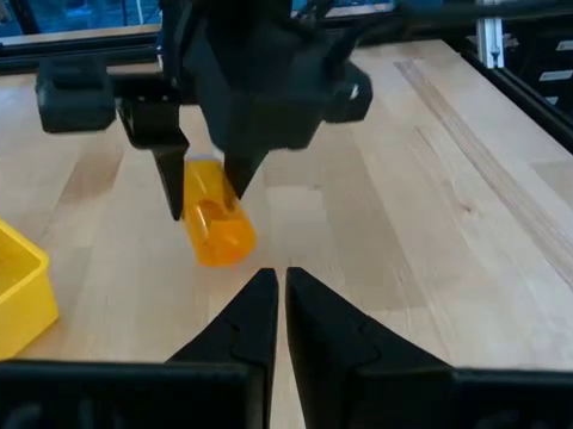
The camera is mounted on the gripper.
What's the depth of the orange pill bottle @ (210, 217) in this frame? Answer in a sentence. The orange pill bottle @ (210, 217) lies at roughly 24.7 cm from the camera.
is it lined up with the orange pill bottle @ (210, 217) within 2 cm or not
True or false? False
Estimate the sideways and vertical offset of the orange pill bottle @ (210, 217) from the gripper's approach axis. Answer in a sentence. To line the gripper up with the orange pill bottle @ (210, 217) in its own frame, it should move 2.5 cm to the left and 2.8 cm down.
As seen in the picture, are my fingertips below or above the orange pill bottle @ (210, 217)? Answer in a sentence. In the picture, the fingertips are below the orange pill bottle @ (210, 217).
